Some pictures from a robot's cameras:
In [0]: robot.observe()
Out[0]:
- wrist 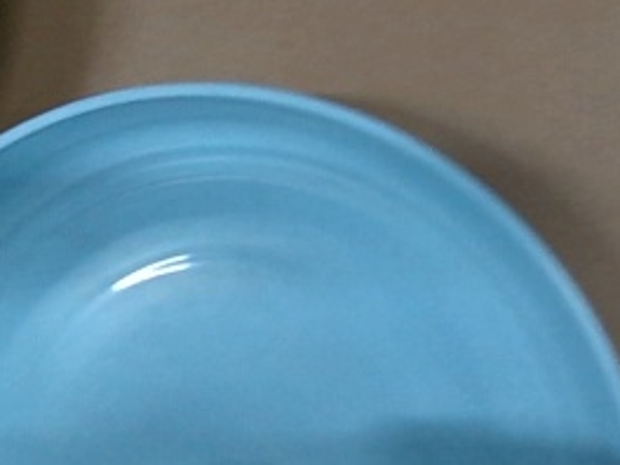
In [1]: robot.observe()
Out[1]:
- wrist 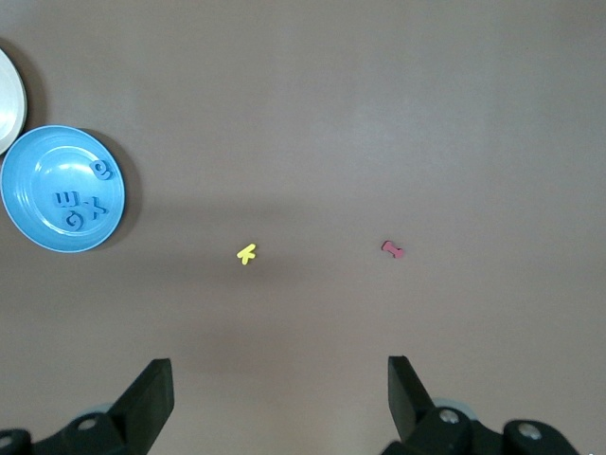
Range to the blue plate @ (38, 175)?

It's roughly 58.4 cm from the lens.

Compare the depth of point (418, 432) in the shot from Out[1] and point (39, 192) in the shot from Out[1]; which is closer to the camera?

Point (418, 432) in the shot from Out[1], it seems.

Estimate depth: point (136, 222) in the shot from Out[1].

It's about 59.4 cm away.

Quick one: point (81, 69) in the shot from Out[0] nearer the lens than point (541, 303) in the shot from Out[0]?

No.

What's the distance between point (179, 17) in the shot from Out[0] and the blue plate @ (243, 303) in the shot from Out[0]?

Straight line: 7.2 cm.

